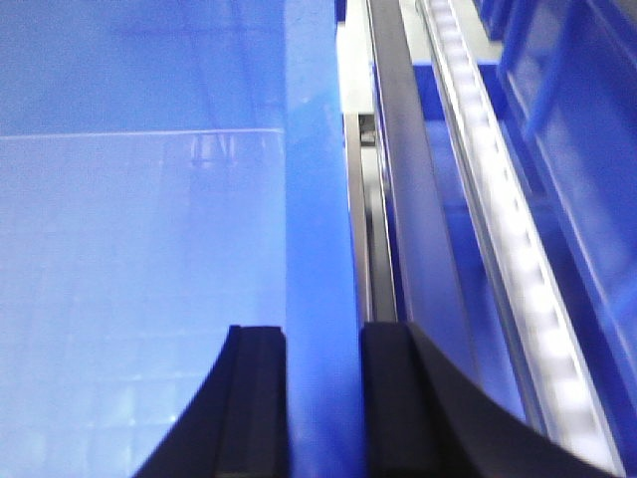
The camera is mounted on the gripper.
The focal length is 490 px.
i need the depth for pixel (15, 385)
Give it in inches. 10.1 in, roughly.
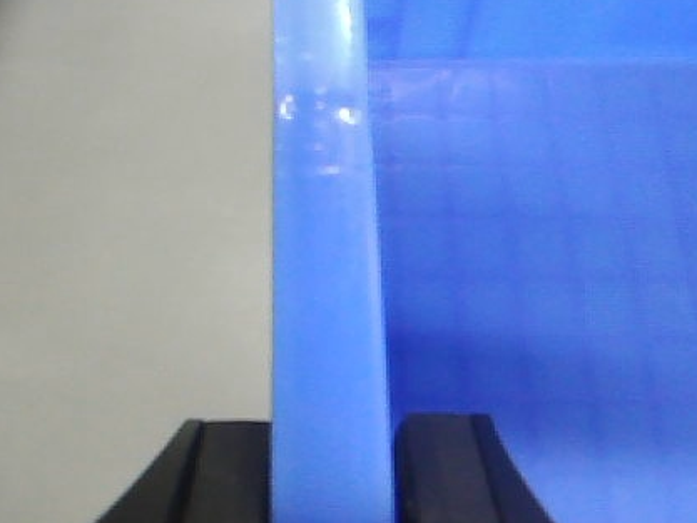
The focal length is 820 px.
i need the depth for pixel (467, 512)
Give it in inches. 3.6 in, roughly.
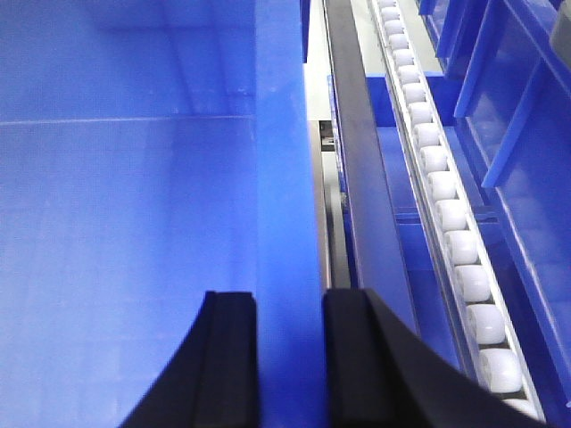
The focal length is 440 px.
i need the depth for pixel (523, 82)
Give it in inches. 13.9 in, roughly.
